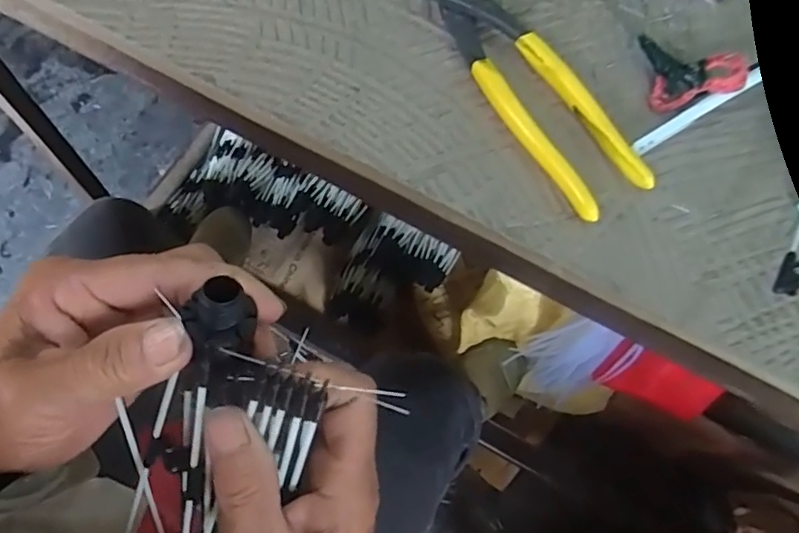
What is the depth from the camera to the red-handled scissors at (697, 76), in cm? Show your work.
Opposite edges: (653, 70), (749, 70)
Real size parallel to the image plane ≈ 5.3 cm
Size in pixels = 749 − 653 = 96 px
Focal length ≈ 590 px
Depth = focal length × real size / size in pixels = 590 × 5.3 / 96 = 32.6 cm
